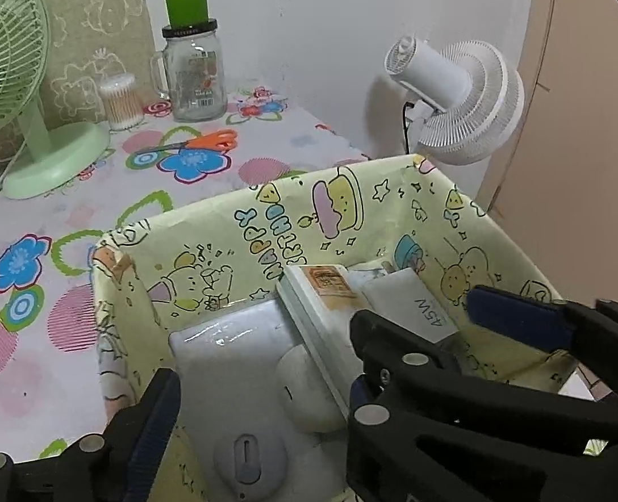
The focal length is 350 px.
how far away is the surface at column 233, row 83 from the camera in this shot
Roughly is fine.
0.56 m

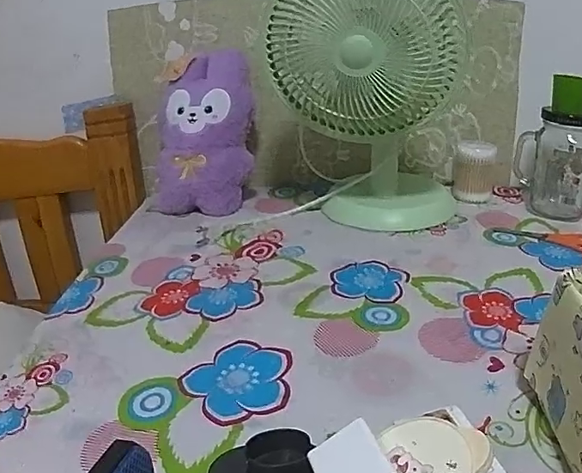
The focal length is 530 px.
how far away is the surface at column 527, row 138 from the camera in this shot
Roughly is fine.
0.72 m

